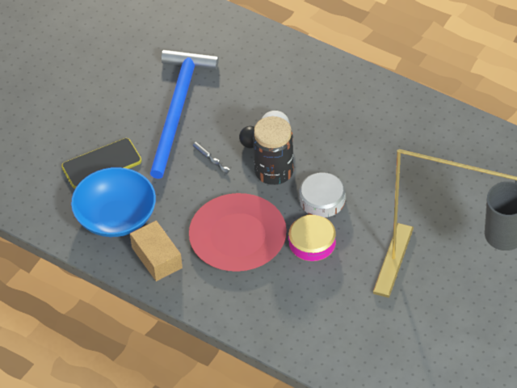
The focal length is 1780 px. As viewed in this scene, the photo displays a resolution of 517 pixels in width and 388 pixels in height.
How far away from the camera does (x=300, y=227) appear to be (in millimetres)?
3233

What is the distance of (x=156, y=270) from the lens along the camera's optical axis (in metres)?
3.187

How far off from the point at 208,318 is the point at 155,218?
0.248 m

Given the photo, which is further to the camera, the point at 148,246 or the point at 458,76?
the point at 458,76

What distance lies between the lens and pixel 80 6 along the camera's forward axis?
3.645m

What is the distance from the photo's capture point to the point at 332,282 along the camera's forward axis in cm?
319.8

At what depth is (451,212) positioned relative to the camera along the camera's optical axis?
3.287 meters

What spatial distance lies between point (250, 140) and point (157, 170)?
185mm

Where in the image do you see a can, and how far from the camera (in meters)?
[312,238], 3.217 meters

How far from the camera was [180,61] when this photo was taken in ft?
11.534

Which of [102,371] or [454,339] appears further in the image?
[102,371]

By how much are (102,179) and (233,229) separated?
26.7 centimetres

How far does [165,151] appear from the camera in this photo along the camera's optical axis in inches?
132.60

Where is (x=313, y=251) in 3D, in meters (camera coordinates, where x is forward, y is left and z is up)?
(3.202, -0.098, -0.104)

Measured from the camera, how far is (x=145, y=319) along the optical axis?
412.0 centimetres

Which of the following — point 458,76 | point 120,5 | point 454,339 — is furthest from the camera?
point 458,76

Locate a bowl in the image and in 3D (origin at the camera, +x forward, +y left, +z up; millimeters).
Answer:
(113, 201), at (3322, 271, -14)

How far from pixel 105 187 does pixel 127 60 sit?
33.6cm

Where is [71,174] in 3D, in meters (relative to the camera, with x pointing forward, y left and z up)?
(3.361, 0.353, 0.037)
